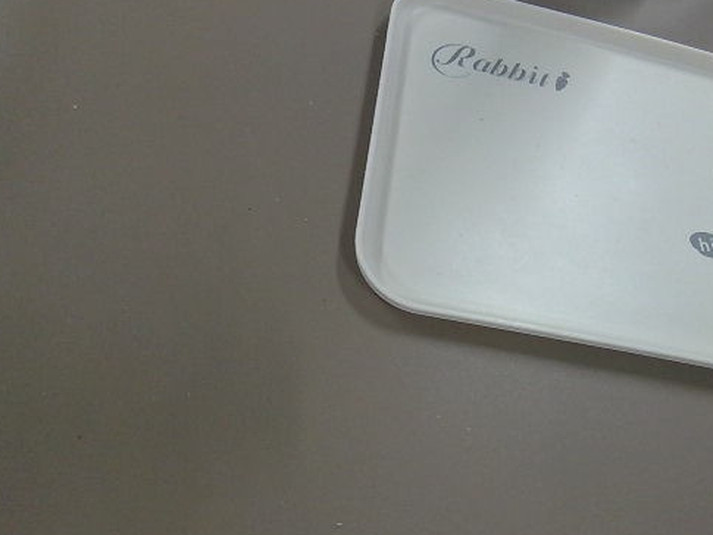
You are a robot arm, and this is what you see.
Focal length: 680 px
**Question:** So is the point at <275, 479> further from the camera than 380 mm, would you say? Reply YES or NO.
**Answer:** NO

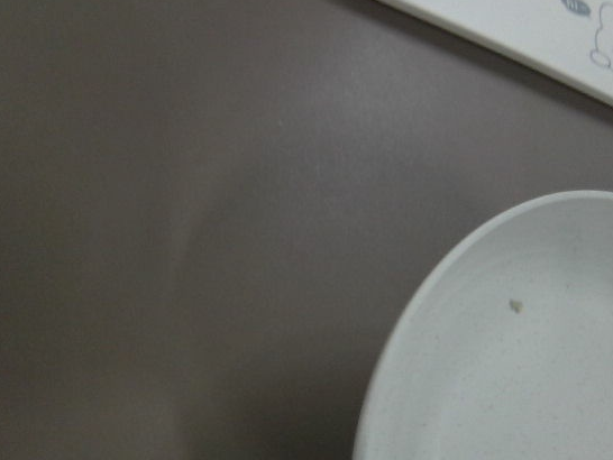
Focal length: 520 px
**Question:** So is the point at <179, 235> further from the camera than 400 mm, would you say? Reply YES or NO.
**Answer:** NO

